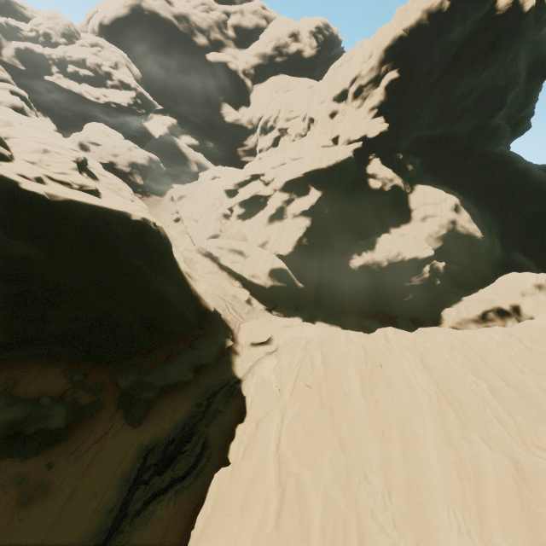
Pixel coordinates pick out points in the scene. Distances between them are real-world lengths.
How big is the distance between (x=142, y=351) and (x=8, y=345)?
714cm

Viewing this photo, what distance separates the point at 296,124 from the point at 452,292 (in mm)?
38417

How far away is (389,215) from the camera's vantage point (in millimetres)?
34531

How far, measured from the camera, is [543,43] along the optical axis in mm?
39531

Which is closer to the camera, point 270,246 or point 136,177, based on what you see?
point 270,246

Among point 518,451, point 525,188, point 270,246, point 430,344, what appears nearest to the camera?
point 518,451

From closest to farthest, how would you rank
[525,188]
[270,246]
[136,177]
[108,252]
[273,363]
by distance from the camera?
1. [108,252]
2. [273,363]
3. [270,246]
4. [525,188]
5. [136,177]

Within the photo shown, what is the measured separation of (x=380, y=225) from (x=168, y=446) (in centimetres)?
3175

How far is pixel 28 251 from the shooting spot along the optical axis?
12078mm

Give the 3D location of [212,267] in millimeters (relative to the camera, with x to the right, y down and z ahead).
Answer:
(-7725, -712, 35062)

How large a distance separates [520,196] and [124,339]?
53346 millimetres

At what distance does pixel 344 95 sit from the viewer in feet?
131

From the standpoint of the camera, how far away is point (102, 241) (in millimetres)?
15492

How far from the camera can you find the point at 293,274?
113 feet

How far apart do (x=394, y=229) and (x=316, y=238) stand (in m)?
9.88

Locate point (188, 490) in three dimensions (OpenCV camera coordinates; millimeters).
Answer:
(-4516, 11596, 14523)

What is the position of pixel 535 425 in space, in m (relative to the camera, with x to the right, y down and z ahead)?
(9.14, 5.30, 9.51)

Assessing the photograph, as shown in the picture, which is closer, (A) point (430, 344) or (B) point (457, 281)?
(A) point (430, 344)

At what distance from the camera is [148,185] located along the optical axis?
5181 centimetres

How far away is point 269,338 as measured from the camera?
2753 centimetres

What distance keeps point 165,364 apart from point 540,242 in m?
50.7

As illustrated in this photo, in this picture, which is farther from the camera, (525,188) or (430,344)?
(525,188)

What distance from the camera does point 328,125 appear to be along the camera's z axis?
4041 cm
